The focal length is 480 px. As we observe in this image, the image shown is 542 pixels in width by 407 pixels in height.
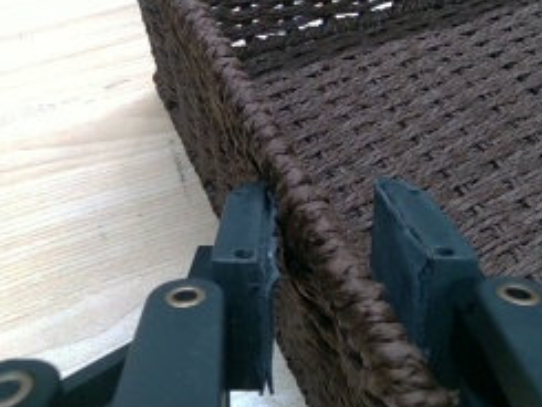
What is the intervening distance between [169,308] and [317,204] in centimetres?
3.5

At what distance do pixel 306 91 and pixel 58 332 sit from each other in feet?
0.533

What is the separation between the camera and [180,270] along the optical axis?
0.213 m

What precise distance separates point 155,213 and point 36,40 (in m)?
0.160

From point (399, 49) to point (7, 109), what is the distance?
223mm

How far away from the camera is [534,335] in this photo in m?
0.062

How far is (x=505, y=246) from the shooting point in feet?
0.659

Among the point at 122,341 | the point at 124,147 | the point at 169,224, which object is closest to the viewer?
the point at 122,341

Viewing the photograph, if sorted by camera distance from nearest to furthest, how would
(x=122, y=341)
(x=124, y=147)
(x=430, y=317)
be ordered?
(x=430, y=317)
(x=122, y=341)
(x=124, y=147)

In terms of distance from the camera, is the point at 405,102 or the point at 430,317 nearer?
the point at 430,317

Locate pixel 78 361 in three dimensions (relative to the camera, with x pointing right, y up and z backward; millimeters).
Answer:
(-77, -63, -193)

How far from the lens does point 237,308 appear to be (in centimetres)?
7.7

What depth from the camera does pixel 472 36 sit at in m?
0.275

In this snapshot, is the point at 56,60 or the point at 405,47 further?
the point at 56,60

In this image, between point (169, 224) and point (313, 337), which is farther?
point (169, 224)

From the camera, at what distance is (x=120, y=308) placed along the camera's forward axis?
0.204 m

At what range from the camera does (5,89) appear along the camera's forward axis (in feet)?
0.912

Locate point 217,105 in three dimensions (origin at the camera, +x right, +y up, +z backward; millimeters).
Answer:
(-15, 27, -132)

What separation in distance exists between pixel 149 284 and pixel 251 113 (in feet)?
0.419

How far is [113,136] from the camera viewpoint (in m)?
0.257

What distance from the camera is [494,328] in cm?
6.5

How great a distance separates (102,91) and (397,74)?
16.6 centimetres

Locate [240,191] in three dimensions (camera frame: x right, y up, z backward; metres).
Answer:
(-0.006, 0.003, -0.099)
